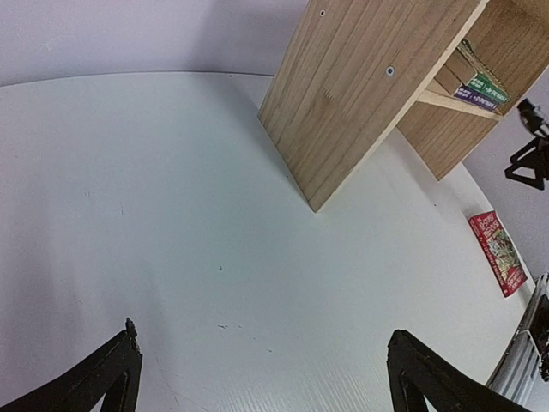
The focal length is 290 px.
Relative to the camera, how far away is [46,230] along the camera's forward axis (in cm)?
24.7

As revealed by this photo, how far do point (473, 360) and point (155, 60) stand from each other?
29.30 inches

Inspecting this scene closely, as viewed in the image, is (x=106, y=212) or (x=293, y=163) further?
(x=293, y=163)

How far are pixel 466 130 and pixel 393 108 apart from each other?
38.8 cm

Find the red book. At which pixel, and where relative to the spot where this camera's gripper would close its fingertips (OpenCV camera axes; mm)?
[497, 253], offset (512, 63, 407)

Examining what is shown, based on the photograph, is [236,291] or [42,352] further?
[236,291]

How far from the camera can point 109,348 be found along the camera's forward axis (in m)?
0.075

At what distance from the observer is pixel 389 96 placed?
262 mm

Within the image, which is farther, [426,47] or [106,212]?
[106,212]

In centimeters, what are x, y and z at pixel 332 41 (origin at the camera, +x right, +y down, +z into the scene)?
(7.8, -19.0, 30.7)

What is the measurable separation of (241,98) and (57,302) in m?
0.421

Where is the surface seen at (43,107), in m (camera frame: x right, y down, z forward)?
(-0.330, -0.138, 0.330)

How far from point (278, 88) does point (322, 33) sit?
119mm

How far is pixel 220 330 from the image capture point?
0.261m

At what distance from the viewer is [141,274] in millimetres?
266

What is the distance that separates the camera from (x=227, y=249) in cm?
31.7

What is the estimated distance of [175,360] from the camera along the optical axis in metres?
0.229

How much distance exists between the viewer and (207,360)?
240mm
